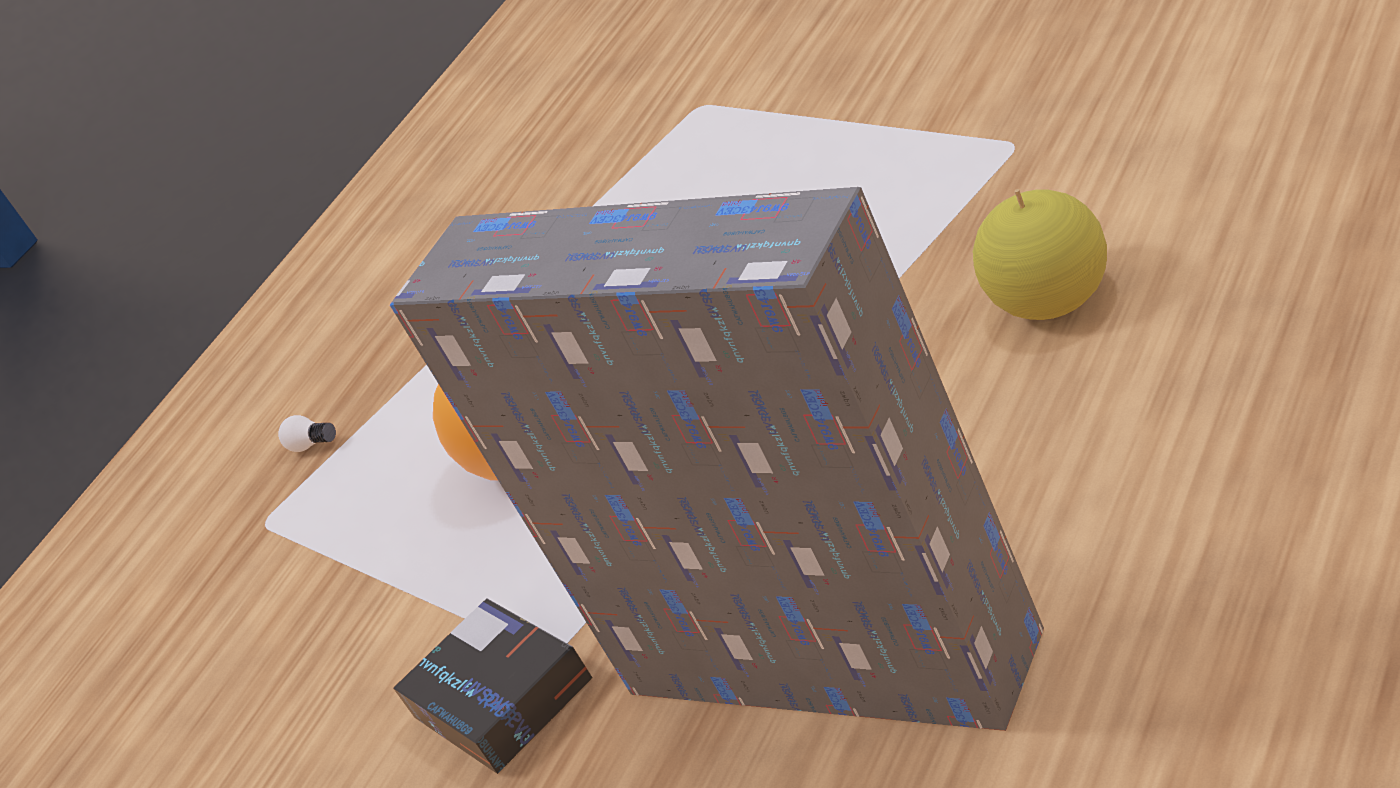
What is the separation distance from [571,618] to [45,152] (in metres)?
3.319

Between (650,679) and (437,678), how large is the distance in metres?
0.110

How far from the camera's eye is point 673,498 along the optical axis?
758mm

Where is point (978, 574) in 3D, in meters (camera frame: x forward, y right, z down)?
(0.757, 0.110, 0.071)

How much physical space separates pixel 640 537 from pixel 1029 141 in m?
0.428

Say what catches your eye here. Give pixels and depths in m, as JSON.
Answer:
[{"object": "box", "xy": [493, 684], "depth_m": 0.885}]

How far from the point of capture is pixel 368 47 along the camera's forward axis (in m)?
3.690

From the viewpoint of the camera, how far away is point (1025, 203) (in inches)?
37.16

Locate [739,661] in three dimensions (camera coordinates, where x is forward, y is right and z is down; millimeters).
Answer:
(823, 17, 115)

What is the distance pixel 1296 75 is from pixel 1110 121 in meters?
0.102

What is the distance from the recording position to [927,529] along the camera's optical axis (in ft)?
2.360

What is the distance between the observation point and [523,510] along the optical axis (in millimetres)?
808

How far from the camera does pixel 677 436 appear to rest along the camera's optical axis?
72.9 cm

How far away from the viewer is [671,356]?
27.44 inches

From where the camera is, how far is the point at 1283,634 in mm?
762

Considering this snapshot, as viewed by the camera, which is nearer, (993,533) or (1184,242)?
(993,533)

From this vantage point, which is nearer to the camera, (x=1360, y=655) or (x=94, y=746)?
(x=1360, y=655)

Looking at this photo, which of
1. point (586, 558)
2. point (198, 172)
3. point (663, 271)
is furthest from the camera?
point (198, 172)
